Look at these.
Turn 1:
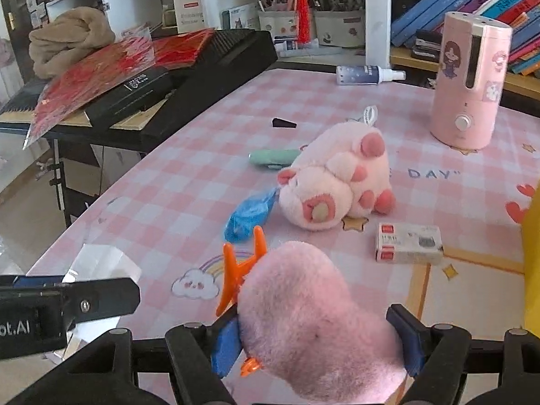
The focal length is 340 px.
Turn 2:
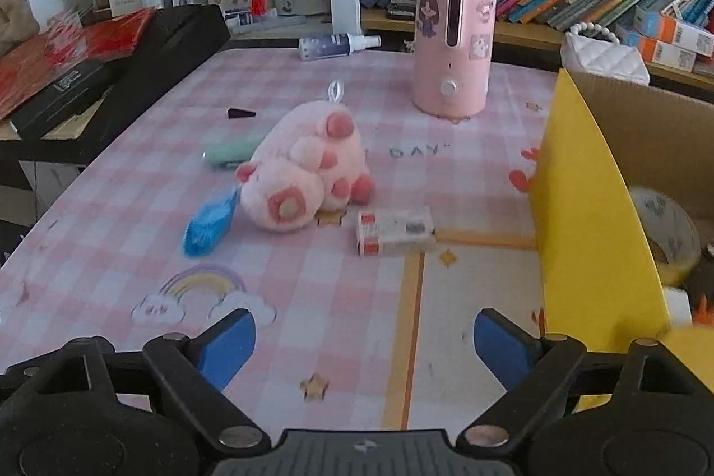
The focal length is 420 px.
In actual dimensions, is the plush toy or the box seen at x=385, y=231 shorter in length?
box
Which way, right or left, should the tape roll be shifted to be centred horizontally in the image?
left
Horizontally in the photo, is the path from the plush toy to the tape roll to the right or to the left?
right
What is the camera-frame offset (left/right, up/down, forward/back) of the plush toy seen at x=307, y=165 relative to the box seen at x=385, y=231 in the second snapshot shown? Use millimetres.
55 left, 46 up, 4 back
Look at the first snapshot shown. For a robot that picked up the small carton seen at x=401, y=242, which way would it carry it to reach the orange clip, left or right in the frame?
left
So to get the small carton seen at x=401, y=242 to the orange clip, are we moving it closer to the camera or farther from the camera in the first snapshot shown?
closer
